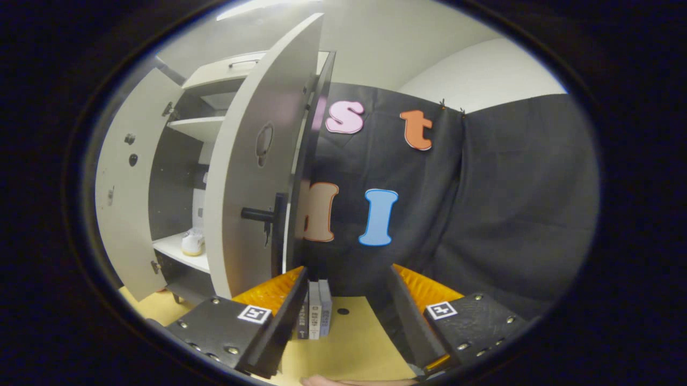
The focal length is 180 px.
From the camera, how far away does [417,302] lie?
0.079 m

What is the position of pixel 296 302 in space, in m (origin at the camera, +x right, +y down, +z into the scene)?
(-0.033, 0.083, 0.095)

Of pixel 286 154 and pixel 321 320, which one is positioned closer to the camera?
pixel 286 154

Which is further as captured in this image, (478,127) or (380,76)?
(380,76)

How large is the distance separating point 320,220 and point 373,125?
0.628 m

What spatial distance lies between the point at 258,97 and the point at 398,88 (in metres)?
2.512

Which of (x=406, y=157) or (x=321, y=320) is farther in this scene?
(x=406, y=157)

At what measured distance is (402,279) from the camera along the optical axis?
0.114 metres

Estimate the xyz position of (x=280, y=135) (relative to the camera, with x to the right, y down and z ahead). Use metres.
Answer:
(-0.087, -0.096, 0.212)

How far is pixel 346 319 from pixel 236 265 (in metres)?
0.775

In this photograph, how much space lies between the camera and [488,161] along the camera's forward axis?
675 mm

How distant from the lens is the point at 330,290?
2.738 feet

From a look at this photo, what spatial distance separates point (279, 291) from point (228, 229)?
6.3 centimetres

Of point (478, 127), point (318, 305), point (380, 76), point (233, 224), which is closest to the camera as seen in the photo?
point (233, 224)

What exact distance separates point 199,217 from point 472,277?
136.0 centimetres

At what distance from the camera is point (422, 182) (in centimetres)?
86.3

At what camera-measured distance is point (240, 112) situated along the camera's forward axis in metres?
0.090

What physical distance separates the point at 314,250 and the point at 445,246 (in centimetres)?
74.6

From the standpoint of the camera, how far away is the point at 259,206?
0.572ft

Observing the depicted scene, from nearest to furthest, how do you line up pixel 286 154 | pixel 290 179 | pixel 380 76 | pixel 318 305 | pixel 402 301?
pixel 402 301 → pixel 286 154 → pixel 290 179 → pixel 318 305 → pixel 380 76

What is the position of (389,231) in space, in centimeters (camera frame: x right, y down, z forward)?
(23.7, 20.4, 86.6)

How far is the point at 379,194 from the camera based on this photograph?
0.847 m

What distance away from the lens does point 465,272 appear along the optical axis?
65.6cm
